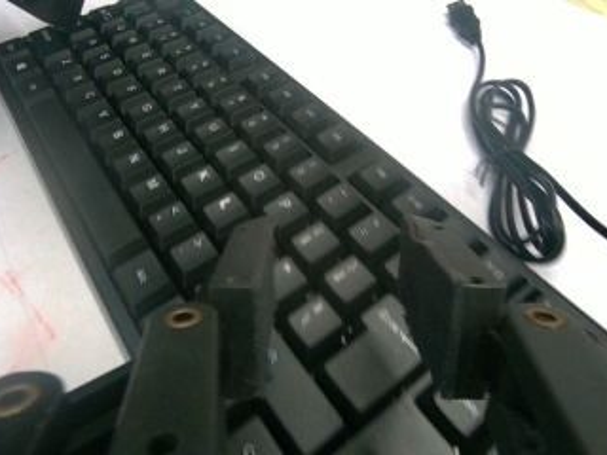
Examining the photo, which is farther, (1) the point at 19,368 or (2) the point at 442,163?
(2) the point at 442,163

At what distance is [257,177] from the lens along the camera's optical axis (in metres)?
0.170

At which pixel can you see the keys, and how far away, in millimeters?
(315, 239), 151 millimeters

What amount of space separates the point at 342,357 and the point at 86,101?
0.579 feet

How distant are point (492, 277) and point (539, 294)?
79 millimetres

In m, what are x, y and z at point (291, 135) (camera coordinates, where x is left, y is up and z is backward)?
(0.006, 0.042, -0.186)

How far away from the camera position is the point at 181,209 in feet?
0.529

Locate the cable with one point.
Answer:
(515,190)

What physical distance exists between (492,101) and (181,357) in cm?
21.7

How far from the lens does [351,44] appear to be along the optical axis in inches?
10.53

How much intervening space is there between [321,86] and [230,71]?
0.055 meters

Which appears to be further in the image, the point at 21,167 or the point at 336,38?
the point at 336,38

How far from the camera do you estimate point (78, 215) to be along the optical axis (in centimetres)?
16.7

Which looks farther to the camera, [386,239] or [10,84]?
[10,84]

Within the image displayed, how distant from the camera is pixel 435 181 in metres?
0.199

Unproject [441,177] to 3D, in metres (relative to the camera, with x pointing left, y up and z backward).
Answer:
(-0.067, 0.024, -0.200)

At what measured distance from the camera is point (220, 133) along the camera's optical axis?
0.186 m

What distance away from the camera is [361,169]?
175 millimetres

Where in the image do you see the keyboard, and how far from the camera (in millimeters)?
(184, 143), 185 millimeters

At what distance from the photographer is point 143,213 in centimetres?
16.4
